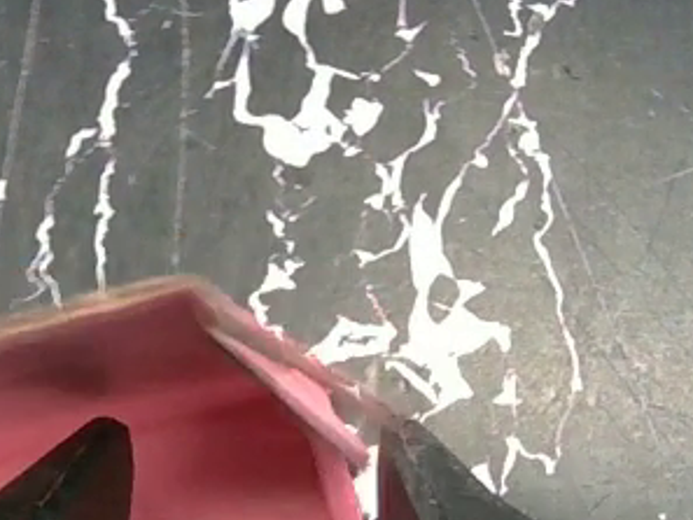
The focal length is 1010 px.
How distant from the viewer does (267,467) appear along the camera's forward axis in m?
0.195

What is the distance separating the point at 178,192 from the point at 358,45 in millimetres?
49

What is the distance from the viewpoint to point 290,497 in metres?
0.193

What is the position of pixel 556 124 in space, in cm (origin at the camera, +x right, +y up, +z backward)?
(4.2, 2.7, -20.8)

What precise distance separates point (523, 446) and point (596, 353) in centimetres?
2.3

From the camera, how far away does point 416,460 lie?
0.121 meters

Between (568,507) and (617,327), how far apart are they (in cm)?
3.6

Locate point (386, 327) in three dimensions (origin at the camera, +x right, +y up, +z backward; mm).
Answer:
(8, -14, -202)

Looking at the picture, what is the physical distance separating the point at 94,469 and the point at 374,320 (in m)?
0.089

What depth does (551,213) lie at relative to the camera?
0.669ft

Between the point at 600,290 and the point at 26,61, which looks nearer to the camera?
the point at 600,290

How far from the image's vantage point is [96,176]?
214 mm

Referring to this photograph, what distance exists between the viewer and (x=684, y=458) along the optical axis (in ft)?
0.628

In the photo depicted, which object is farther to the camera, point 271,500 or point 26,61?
point 26,61

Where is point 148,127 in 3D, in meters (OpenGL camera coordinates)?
(-0.042, 0.028, -0.216)

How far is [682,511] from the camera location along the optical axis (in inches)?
7.45

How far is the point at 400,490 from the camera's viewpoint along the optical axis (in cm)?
12.1

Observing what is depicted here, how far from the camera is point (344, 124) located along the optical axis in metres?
0.212

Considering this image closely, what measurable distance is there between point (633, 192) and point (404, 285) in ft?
0.159
